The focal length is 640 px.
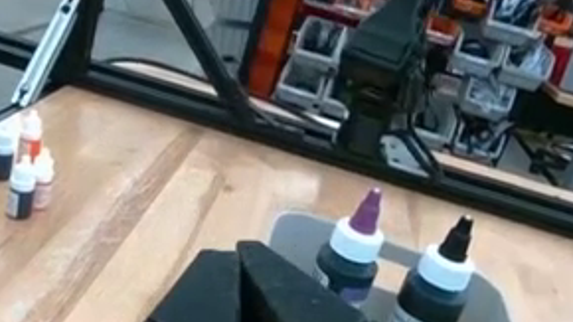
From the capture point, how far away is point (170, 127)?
72.3cm

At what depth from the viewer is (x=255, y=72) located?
2.65m

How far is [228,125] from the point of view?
0.76 metres

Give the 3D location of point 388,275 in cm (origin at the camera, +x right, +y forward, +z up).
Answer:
(6.5, 44.5, -7.6)

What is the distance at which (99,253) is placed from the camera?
0.45 m

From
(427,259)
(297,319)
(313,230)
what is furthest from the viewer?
(313,230)

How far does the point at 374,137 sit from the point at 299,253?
1.206 feet

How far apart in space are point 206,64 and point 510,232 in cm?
37.6

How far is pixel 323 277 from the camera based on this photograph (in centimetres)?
37.8

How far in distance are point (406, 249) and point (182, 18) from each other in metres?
0.42

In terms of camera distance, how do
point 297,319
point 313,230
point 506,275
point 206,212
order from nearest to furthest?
1. point 297,319
2. point 313,230
3. point 206,212
4. point 506,275

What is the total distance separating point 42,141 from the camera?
23.17 inches

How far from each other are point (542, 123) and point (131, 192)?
2227 millimetres

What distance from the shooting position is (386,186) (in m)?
0.75

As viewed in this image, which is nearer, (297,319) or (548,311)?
(297,319)

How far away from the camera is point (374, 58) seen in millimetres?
706

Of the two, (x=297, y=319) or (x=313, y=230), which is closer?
(x=297, y=319)

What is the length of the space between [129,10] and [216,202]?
295.4 centimetres

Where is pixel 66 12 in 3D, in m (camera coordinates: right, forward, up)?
(-0.252, 0.709, 0.171)

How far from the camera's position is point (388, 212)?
0.68 m

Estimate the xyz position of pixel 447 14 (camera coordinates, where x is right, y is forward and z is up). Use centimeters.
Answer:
(52.5, 227.5, 49.0)

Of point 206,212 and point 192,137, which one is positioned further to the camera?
point 192,137

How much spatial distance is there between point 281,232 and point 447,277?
0.10 m
